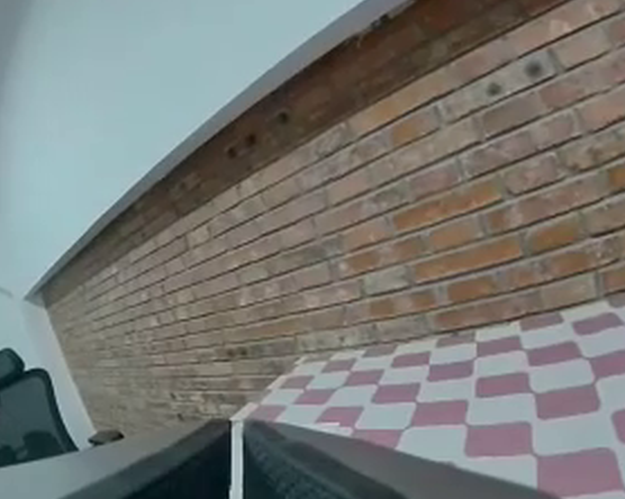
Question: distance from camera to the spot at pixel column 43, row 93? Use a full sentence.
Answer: From the viewpoint of this photo, the spot at pixel column 43, row 93 is 119.1 centimeters away.

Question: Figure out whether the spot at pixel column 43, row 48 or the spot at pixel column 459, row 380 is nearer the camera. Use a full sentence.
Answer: When the spot at pixel column 459, row 380 and the spot at pixel column 43, row 48 are compared by distance to the camera, the closer is the spot at pixel column 459, row 380.

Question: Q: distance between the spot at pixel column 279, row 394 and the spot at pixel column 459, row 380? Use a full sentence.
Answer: The distance separating the spot at pixel column 279, row 394 and the spot at pixel column 459, row 380 is roughly 39.1 centimeters.

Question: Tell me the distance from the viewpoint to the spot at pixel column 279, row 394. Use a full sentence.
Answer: The depth of the spot at pixel column 279, row 394 is 74.8 centimeters.

